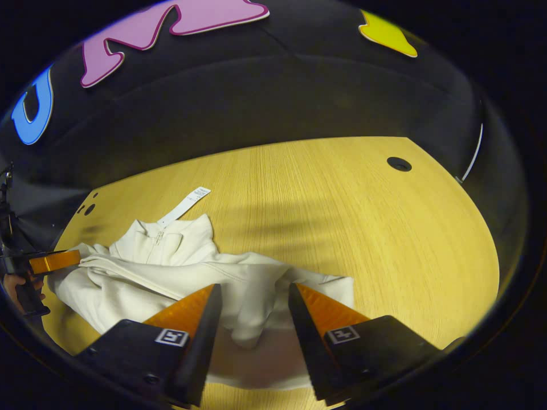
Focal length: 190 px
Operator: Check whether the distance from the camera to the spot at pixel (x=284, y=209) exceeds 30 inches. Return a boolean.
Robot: false
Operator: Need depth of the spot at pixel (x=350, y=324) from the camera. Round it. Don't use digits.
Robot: three inches
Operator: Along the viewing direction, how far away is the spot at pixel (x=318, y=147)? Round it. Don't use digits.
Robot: sixteen inches
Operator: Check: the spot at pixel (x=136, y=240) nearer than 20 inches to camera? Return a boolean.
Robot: true
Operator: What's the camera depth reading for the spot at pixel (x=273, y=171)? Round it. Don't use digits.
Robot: fourteen inches
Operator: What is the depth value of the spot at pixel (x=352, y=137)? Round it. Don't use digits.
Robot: seventeen inches
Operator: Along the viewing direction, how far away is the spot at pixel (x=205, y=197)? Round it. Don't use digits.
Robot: thirteen inches
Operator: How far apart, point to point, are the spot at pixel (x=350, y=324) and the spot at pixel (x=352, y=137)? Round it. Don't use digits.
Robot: nineteen inches
